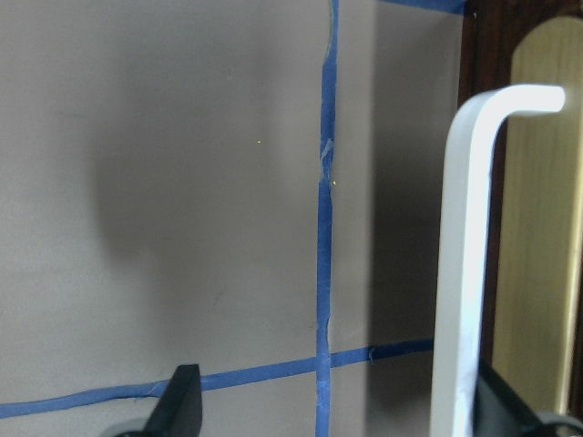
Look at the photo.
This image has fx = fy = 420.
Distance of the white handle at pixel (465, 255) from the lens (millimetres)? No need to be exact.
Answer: 137
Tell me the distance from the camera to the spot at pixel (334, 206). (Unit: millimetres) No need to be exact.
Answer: 279
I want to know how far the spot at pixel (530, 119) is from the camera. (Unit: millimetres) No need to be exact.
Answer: 162
